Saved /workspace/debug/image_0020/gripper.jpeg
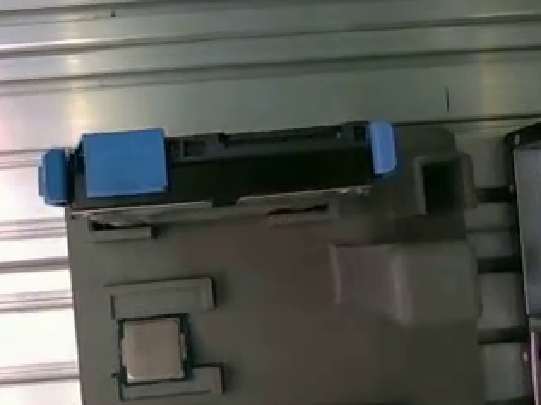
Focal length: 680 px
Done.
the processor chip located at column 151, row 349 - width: 3 cm
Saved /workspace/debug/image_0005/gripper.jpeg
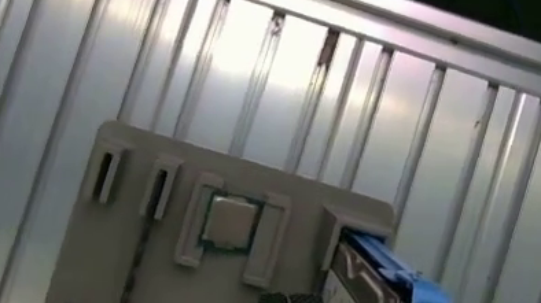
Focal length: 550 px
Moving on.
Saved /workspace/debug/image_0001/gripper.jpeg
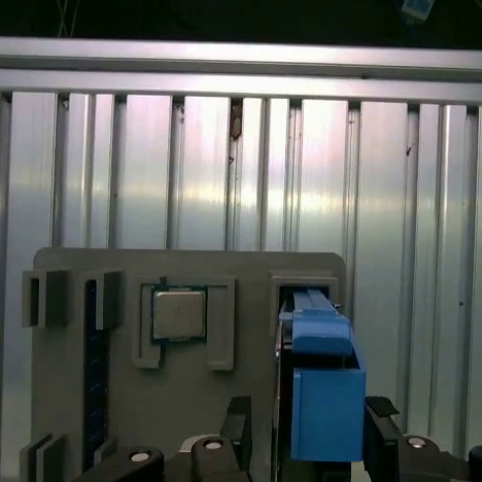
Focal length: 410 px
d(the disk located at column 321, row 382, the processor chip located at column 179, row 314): 16 cm
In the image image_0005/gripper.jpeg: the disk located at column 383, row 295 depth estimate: 24 cm
